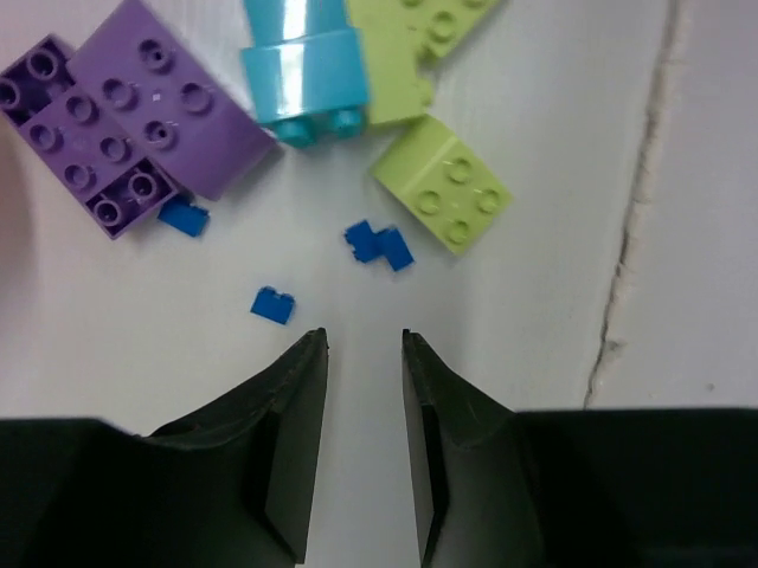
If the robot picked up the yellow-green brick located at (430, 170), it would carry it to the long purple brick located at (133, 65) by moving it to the left in the frame.
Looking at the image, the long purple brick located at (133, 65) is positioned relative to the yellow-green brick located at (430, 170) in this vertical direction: up.
